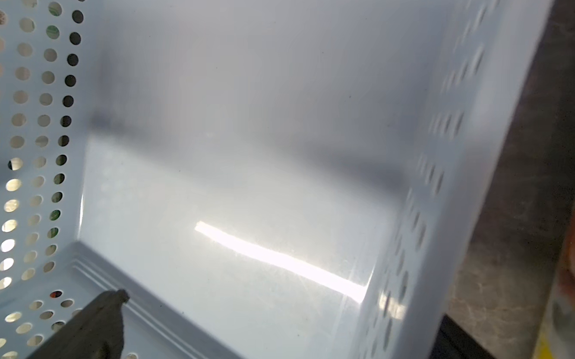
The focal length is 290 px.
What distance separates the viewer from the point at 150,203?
0.208 m

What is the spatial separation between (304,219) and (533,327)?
0.342ft

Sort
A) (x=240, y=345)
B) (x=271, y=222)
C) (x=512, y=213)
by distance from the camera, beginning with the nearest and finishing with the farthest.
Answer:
(x=512, y=213) < (x=271, y=222) < (x=240, y=345)

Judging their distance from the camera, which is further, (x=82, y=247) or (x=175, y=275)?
(x=82, y=247)

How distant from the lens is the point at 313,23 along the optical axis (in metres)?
0.149

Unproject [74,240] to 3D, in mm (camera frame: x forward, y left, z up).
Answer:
(241, 188, -50)

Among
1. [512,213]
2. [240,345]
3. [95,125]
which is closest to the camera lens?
[512,213]

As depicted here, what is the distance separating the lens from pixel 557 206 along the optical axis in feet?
0.433

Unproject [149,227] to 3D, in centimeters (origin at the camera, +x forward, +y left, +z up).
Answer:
(21.2, 10.5, -3.3)

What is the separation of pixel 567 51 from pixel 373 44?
7.1cm

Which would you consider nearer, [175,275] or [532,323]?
[532,323]

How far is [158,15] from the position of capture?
0.183m

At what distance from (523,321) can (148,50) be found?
24.8cm

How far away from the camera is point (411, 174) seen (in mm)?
142

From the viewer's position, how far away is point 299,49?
15.3cm

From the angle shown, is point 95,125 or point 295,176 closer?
point 295,176

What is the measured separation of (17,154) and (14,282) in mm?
93

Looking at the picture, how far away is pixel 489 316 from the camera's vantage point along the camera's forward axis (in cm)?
14.7

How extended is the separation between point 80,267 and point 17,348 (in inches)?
2.63

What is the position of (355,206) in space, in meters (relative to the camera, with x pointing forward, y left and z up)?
(0.157, -0.034, -0.012)

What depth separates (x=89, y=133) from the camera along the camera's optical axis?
0.223 m

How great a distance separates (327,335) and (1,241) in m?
0.231

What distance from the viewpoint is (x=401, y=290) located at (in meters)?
0.096
